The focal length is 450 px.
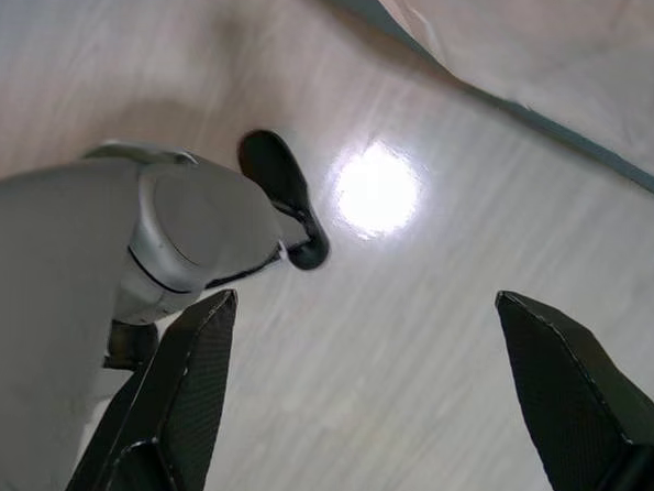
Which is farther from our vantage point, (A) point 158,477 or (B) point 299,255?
(B) point 299,255

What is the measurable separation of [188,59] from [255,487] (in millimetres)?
621

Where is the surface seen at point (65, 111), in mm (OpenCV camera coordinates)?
(-342, -174, 583)

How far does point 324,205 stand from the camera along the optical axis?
1.989 ft

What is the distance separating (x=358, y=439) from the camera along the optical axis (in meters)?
0.669

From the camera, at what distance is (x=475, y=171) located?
589 mm

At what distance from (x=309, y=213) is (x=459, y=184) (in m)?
0.205

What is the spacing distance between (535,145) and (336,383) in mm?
428

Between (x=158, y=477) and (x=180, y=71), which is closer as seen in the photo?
(x=158, y=477)

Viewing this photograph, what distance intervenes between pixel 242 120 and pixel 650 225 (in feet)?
1.846

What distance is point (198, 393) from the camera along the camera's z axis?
8.1cm

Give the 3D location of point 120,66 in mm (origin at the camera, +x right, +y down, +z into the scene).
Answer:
(-264, -228, 569)

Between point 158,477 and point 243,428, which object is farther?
point 243,428

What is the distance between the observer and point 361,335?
2.095 ft

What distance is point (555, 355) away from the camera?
84 mm

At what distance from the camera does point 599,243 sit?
60.4 cm

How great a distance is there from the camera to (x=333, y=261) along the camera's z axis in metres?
0.624

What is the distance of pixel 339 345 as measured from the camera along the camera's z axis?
0.641m

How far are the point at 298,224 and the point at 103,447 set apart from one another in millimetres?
487

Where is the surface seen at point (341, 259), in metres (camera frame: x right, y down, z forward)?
(0.019, 0.019, 0.623)

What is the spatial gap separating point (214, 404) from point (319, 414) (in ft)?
1.999
